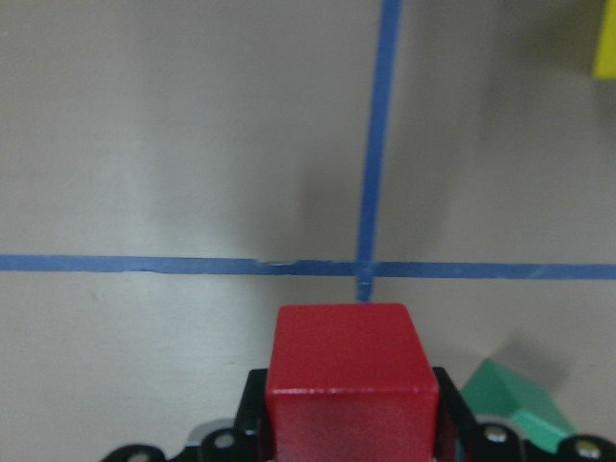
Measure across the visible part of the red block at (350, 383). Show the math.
Real size ≈ 4.9 cm
Edge pixels: (268, 383), (436, 383)
Size in the image = 436 − 268 = 168 px
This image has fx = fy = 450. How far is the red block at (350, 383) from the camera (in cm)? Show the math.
Distance from the camera = focal length × real size ÷ size in the image = 450 × 4.9 ÷ 168 = 13.1 cm
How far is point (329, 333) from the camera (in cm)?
15.4
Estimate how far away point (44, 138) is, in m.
0.24
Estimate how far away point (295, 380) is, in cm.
13.3
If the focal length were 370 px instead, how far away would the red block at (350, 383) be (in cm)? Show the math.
Distance from the camera = focal length × real size ÷ size in the image = 370 × 4.9 ÷ 168 = 10.8 cm
